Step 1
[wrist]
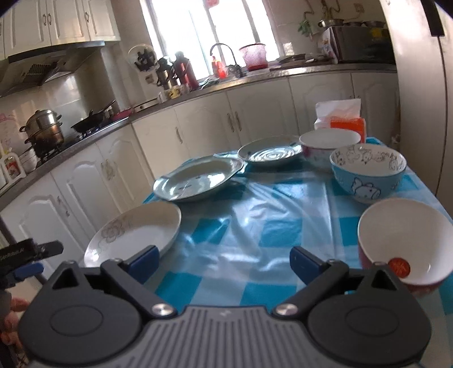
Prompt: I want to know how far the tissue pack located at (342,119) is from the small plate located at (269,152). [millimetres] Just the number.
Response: 186

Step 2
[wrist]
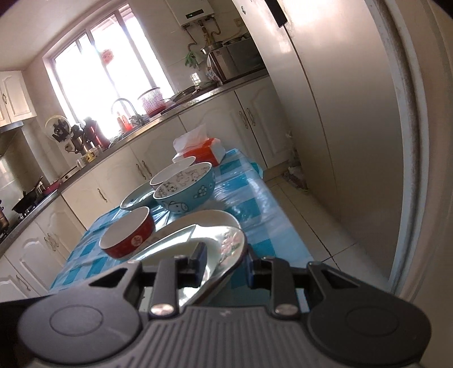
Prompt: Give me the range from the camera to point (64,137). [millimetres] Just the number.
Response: 1483

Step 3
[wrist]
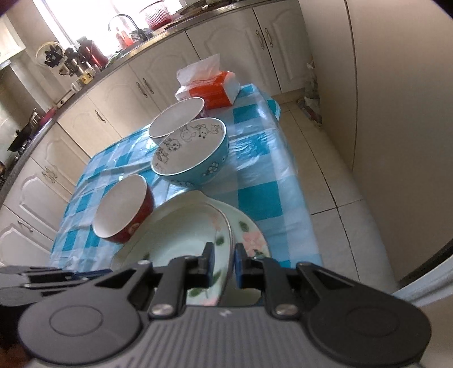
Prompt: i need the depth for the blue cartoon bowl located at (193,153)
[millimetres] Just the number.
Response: 318

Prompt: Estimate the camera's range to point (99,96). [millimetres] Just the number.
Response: 1035

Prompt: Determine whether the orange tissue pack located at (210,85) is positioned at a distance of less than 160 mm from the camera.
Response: No

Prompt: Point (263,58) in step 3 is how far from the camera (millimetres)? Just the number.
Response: 978

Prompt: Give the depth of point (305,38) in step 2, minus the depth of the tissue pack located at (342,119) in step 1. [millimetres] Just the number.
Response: 77

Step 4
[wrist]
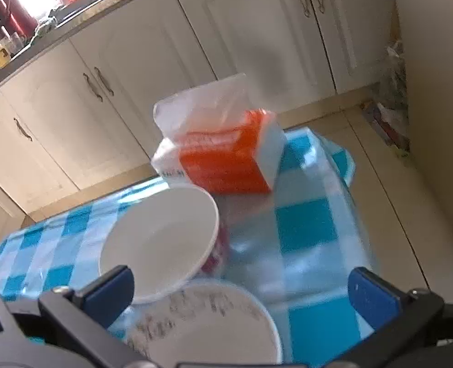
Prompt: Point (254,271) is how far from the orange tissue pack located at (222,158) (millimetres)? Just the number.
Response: 107

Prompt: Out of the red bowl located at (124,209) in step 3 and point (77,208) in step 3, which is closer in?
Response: red bowl located at (124,209) in step 3

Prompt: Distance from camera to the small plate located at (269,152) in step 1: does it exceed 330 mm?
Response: Yes

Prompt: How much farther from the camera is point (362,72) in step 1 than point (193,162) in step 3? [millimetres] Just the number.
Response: 489

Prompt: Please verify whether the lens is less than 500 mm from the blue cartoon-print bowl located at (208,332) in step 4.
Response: Yes

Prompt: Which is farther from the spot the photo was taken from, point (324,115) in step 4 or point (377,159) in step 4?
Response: point (324,115) in step 4

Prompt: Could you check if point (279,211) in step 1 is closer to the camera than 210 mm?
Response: No

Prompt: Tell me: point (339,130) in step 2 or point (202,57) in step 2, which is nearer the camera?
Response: point (339,130) in step 2

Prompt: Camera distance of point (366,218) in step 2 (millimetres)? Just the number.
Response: 584

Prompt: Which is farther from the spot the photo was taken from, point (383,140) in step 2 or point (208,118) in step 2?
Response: point (208,118) in step 2

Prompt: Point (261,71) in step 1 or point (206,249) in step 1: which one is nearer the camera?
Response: point (206,249) in step 1

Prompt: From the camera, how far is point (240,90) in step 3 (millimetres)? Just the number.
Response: 442

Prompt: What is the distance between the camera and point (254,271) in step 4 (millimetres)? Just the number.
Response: 274

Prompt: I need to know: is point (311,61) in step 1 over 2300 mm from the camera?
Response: No

